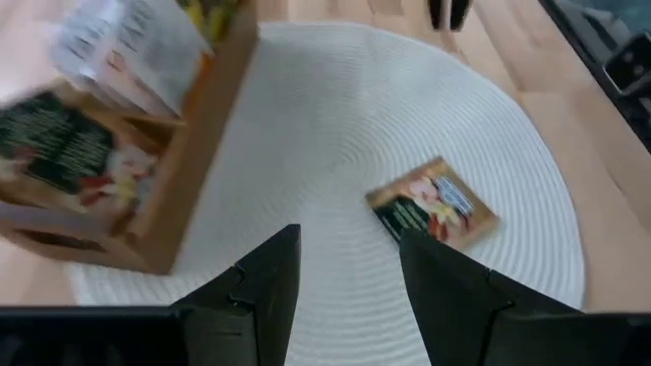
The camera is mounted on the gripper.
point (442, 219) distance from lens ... 235 millimeters
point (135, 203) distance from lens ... 194 millimeters
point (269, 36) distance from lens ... 333 millimeters
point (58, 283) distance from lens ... 197 millimeters
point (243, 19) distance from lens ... 265 millimeters
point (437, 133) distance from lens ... 279 millimeters
